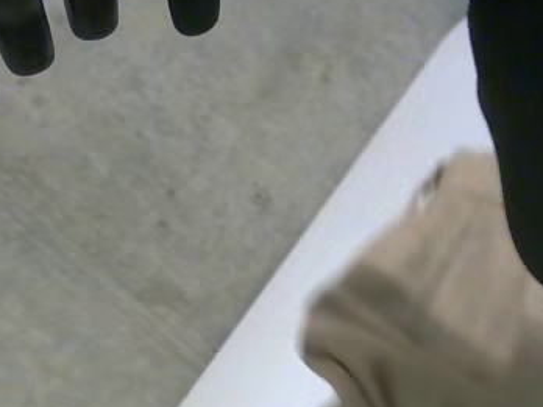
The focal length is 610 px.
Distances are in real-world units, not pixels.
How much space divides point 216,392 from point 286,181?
0.293 m

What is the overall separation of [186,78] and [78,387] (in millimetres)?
396

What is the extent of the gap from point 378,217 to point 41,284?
1.253ft

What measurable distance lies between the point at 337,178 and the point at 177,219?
238mm

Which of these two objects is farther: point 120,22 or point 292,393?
point 120,22

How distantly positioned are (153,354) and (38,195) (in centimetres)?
22.7

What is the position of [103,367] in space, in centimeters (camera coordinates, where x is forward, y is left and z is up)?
(67.2, 19.1, -18.7)

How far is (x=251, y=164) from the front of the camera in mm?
797

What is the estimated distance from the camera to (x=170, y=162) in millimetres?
748

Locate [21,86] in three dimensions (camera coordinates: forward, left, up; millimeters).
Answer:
(679, 286, 134)

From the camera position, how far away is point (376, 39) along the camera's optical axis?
91.9 centimetres

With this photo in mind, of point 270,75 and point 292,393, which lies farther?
point 270,75

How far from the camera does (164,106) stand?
2.476 ft

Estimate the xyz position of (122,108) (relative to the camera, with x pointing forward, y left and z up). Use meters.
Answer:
(0.730, 0.180, 0.115)

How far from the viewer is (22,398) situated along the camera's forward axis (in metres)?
0.628

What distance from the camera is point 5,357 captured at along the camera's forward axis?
627 millimetres

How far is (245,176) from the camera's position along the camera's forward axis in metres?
0.790

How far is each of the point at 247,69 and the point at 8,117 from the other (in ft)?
1.024

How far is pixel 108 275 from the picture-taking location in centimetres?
69.1

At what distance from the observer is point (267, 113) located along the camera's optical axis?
819mm
